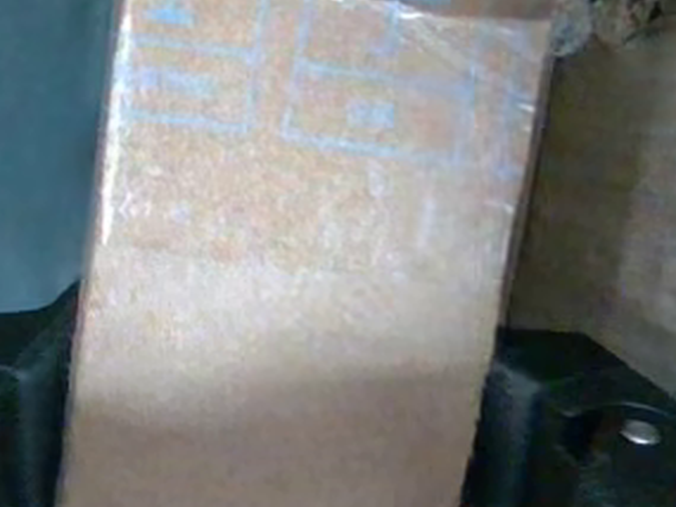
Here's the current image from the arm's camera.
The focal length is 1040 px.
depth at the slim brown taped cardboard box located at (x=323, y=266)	125 mm
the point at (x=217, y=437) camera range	126 mm
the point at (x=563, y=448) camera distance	123 mm
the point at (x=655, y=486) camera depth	109 mm
